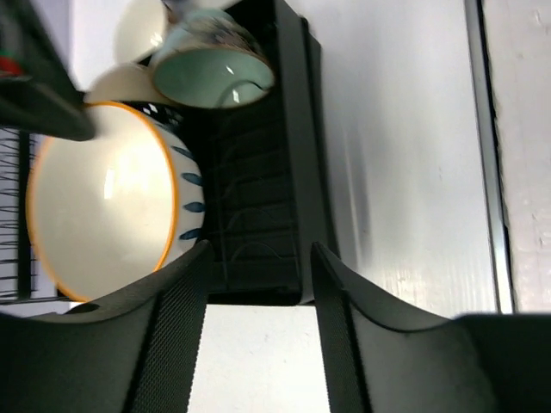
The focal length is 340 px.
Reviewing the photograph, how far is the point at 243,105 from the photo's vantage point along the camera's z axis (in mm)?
400

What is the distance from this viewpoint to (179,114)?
0.402m

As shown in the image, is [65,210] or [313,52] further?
[313,52]

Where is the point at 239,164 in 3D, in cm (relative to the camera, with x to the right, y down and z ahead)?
(-4.1, -5.2, 40.0)

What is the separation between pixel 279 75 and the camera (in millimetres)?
322

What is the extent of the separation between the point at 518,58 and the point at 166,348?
34.5 centimetres

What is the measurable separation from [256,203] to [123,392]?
32.1 centimetres

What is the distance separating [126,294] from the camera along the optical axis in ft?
0.287

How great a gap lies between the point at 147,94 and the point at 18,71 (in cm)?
24.8

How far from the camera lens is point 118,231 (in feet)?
0.739

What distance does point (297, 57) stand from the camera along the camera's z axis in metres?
0.314

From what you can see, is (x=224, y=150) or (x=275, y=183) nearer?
(x=275, y=183)

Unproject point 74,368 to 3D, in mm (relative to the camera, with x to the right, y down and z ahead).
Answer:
(-32, 26, 54)

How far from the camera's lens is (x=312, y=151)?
308 mm

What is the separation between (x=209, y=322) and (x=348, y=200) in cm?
25.1

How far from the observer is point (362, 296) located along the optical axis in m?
0.086

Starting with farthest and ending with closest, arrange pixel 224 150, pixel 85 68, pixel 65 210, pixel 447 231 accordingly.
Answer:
1. pixel 85 68
2. pixel 224 150
3. pixel 447 231
4. pixel 65 210

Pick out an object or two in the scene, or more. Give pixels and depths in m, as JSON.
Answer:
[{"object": "green bowl", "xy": [211, 72], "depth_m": 0.353}, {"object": "held bowl", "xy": [104, 198], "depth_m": 0.225}]
